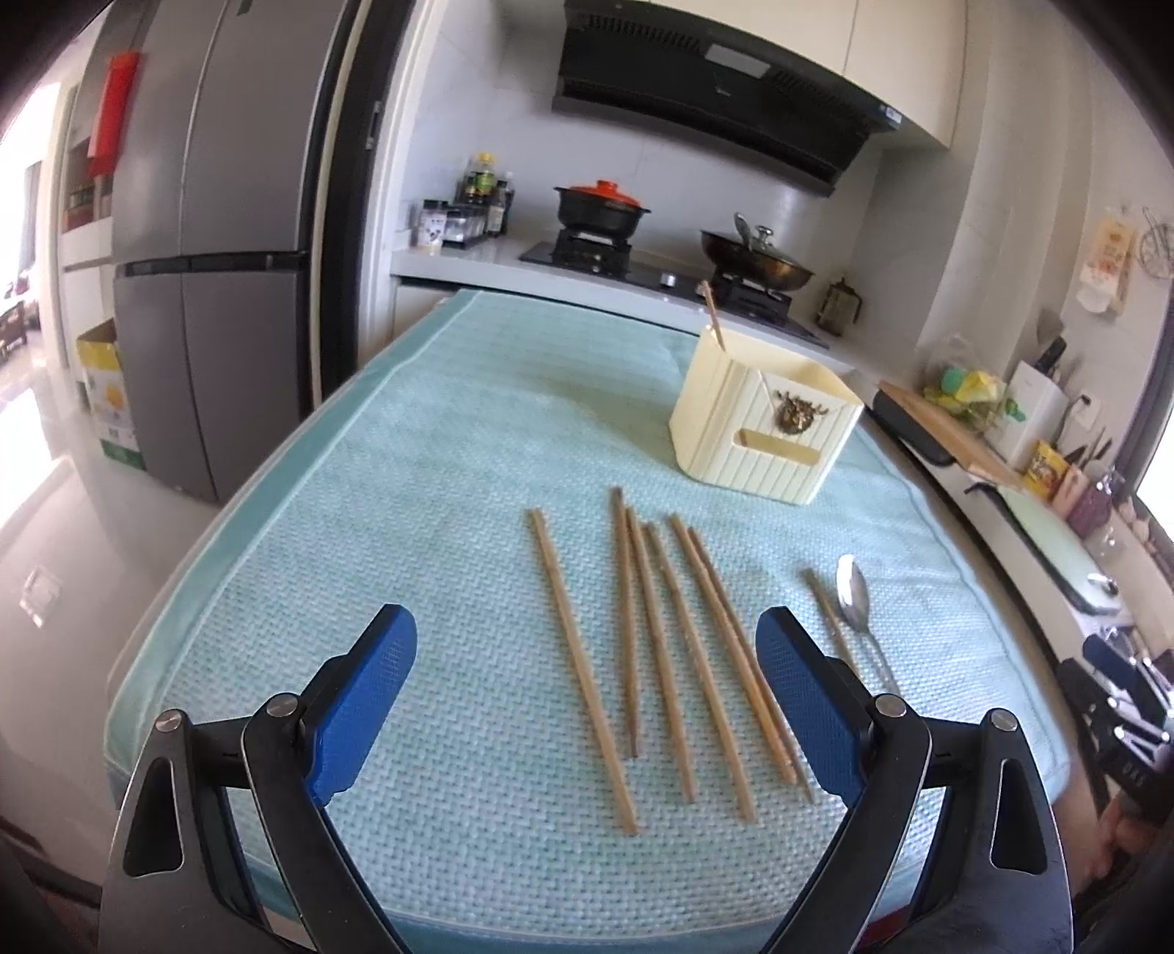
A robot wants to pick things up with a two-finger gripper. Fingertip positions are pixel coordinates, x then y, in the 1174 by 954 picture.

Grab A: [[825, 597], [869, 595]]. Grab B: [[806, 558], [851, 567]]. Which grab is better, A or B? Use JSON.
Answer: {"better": "A", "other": "slips"}

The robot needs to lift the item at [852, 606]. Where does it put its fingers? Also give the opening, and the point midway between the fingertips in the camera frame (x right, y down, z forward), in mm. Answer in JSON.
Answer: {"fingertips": [[816, 588], [876, 597]], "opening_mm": 73, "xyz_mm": [225, 91, 333]}

